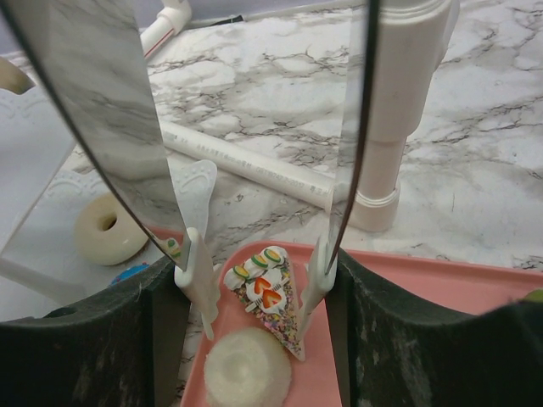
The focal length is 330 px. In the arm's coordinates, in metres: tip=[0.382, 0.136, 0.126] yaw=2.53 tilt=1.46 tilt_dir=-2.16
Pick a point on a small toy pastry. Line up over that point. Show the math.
Small toy pastry: at (248, 370)
Going straight down, the gripper lands at: (291, 301)
Gap right in the picture ≈ -0.029 m
Gap up in the picture ≈ -0.039 m
Picture right, in the arm's axes = (cos(yaw), sin(yaw)) = (cos(2.53), sin(2.53)) = (-0.819, 0.574)
Picture up, in the arm's axes = (-sin(yaw), cos(yaw)) = (-0.574, -0.819)
Move = gap right × picture right + gap up × picture up = -0.029 × (-0.819, 0.574) + (-0.039) × (-0.574, -0.819) = (0.046, 0.015) m
Target = tip + move = (0.382, 0.136) + (0.046, 0.015) = (0.428, 0.151) m
Distance to move = √(0.046² + 0.015²) = 0.048 m
Lined up already (within 0.02 m)? 0.048 ≥ 0.02, so no
